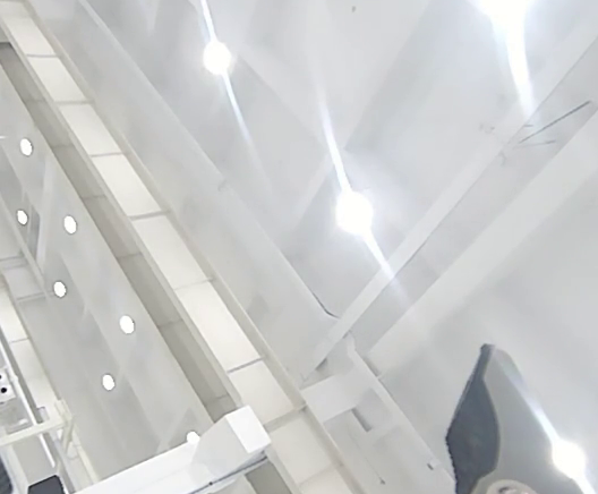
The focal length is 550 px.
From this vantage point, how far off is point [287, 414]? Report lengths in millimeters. About 4109 mm.
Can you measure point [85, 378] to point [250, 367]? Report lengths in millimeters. About 2625 mm.
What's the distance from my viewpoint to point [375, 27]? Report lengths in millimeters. About 3276 mm.
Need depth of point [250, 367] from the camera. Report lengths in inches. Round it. About 167 in.
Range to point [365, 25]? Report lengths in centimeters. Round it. About 331 cm.
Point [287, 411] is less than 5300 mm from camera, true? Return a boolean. True
